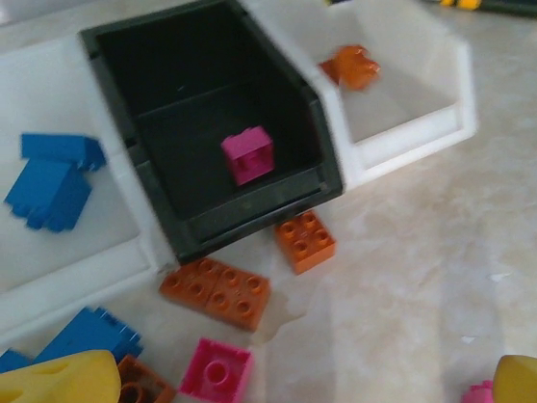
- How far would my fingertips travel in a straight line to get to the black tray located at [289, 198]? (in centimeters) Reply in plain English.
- The distance separating the black tray located at [289, 198] from the fingertips is 16.8 cm.
